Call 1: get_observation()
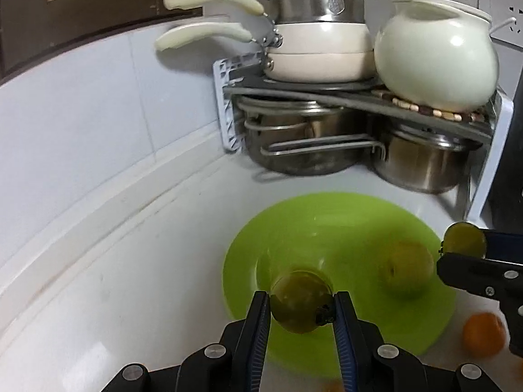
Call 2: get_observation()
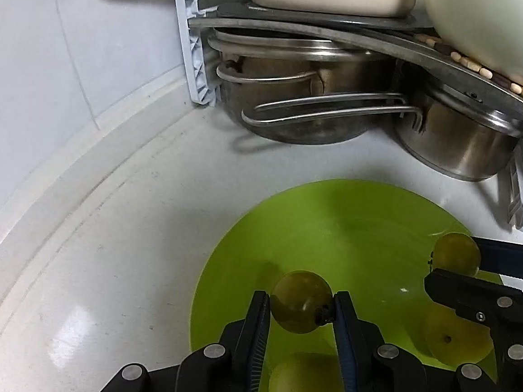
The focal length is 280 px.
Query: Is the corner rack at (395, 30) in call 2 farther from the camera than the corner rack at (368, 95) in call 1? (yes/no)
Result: No
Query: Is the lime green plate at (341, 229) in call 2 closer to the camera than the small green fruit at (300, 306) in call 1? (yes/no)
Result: No
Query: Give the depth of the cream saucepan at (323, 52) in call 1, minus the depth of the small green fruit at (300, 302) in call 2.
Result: 18.9 centimetres
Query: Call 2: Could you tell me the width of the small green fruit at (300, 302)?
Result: Approx. 2.6 centimetres
